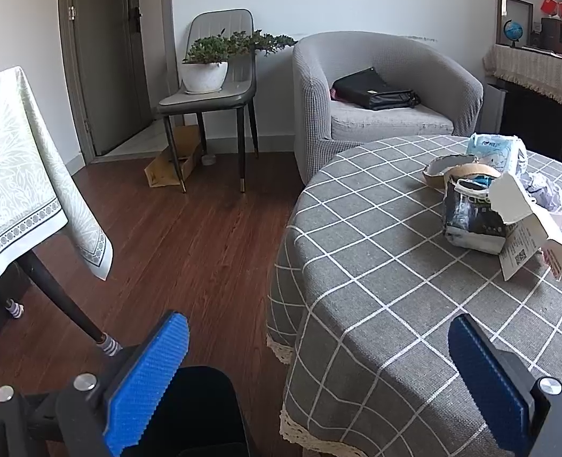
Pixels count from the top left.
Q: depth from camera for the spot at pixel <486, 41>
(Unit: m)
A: 1.31
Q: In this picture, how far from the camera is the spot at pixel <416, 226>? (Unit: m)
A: 0.27
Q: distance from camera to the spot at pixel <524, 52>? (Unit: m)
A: 1.02
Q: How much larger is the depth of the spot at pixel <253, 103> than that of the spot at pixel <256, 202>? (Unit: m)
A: 0.30
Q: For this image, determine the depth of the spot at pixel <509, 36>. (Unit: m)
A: 1.20
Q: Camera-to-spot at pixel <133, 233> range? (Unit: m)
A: 1.27
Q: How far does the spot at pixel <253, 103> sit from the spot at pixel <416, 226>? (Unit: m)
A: 1.59
